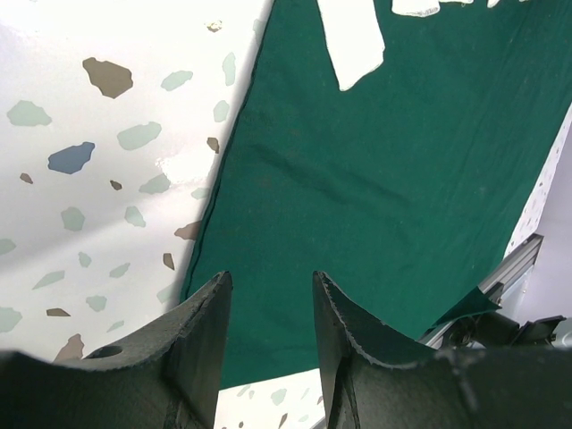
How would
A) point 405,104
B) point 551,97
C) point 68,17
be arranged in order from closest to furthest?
point 68,17 < point 405,104 < point 551,97

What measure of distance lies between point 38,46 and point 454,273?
50.4 cm

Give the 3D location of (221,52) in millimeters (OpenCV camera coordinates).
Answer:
(-36, -84, 175)

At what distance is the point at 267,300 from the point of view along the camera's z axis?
0.26 m

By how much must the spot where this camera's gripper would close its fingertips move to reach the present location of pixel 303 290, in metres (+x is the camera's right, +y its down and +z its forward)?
(0.017, 0.035, 0.132)

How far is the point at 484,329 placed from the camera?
23.02 inches

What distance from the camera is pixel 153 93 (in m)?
0.16

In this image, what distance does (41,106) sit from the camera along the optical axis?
0.14 m

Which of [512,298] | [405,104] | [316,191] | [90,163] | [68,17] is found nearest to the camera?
[68,17]

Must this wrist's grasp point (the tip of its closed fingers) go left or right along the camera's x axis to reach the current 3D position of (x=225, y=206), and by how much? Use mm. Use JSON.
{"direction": "left", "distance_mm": 31}

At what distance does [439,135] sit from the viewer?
33.2cm

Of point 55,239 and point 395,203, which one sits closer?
point 55,239

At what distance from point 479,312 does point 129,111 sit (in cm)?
61.1

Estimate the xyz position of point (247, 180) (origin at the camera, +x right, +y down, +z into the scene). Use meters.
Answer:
(-0.027, -0.022, 0.208)

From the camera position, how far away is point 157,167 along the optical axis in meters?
0.17

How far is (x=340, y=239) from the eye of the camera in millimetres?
288

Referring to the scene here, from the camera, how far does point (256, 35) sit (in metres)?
0.18

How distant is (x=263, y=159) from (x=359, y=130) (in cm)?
8.7

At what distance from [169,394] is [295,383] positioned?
28.9 cm

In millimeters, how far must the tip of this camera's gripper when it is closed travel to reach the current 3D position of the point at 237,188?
75

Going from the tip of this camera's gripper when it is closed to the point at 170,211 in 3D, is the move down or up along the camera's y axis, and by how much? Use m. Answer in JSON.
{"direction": "up", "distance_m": 0.028}

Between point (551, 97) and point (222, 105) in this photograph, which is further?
point (551, 97)

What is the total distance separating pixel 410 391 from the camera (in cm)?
4.3

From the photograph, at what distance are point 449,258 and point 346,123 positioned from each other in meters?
0.30

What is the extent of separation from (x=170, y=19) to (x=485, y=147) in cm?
38.3

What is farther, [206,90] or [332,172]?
[332,172]

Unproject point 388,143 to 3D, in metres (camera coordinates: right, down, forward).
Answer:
(0.079, -0.061, 0.285)
